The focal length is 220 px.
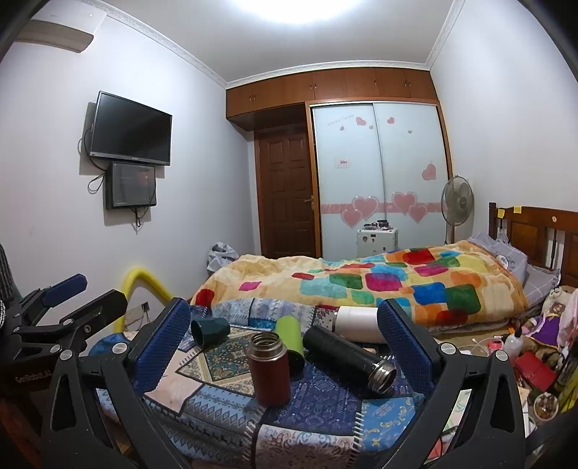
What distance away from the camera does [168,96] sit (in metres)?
1.462

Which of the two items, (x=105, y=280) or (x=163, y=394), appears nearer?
(x=163, y=394)

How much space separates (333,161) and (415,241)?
47.50 inches

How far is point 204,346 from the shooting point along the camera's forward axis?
46.8cm

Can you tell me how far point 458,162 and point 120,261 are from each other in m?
2.985

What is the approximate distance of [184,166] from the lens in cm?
177.8

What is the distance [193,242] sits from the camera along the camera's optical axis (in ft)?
6.269

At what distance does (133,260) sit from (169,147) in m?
0.890

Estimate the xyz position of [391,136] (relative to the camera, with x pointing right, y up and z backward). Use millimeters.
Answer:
(1136, 1080, -1968)

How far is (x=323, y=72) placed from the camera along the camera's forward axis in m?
2.005

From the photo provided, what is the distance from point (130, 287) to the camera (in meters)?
1.176

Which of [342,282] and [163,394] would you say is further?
[342,282]

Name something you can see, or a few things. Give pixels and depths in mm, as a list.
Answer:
- green flask (291,337): 419 mm
- white flask (359,323): 439 mm
- dark green cup (210,331): 481 mm
- black flask (349,357): 336 mm

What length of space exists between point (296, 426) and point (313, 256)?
2761 millimetres

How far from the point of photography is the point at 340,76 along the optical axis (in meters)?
1.962

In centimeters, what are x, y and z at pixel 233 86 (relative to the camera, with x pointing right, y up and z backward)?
(-61.7, 194.8, -230.4)

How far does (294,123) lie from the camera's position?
2.793 m

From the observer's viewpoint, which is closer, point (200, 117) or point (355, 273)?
point (355, 273)
